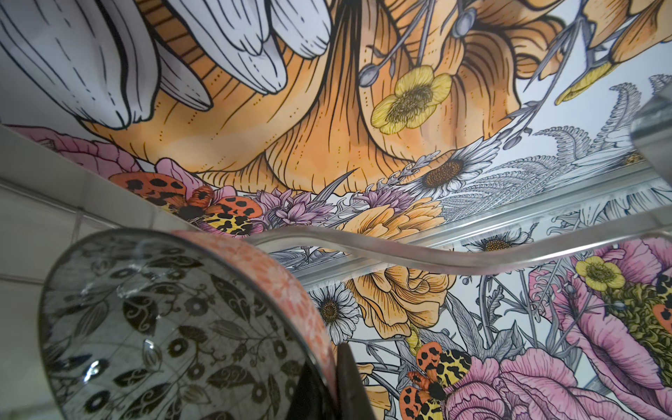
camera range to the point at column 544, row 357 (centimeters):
39.7
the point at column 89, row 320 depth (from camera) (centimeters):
9.8
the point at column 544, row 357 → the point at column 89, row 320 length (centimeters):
58.0
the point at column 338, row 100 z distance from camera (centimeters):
17.6
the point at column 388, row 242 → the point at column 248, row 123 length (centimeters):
13.0
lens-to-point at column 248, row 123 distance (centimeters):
17.6
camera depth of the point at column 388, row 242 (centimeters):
14.8
